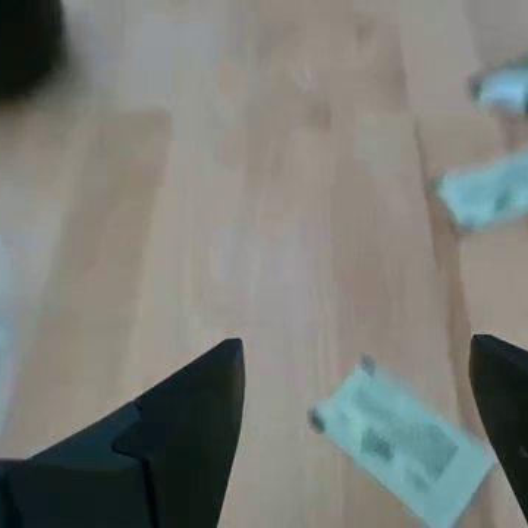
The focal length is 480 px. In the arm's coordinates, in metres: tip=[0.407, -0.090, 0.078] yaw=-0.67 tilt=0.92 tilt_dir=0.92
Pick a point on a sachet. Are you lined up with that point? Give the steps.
Sachet: at (402, 442)
Where the gripper would land, going straight down: (343, 439)
Gap right in the image ≈ 0.022 m
Gap up in the image ≈ -0.002 m
Image right, in the arm's axes = (cos(yaw), sin(yaw)) = (cos(-0.67), sin(-0.67)) = (0.784, -0.621)
Image up, in the arm's axes = (-sin(yaw), cos(yaw)) = (0.621, 0.784)
Move = gap right * image right + gap up * image up = 0.022 * (0.784, -0.621) + (-0.002) * (0.621, 0.784) = (0.016, -0.015) m
Target = tip + move = (0.407, -0.090) + (0.016, -0.015) = (0.423, -0.105) m
Length of the move = sqrt(0.016^2 + (-0.015)^2) = 0.022 m
Lined up (within 0.02 m)? 0.022 >= 0.02, so no
